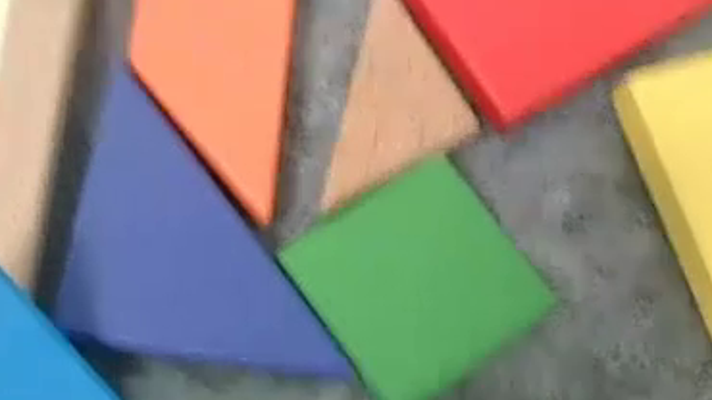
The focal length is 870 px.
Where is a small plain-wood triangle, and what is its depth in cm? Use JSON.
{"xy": [393, 104], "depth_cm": 15.4}
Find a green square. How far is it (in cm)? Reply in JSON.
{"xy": [416, 277], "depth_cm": 14.8}
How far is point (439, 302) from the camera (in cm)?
14.8
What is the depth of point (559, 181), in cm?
16.8
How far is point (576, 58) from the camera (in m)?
0.166
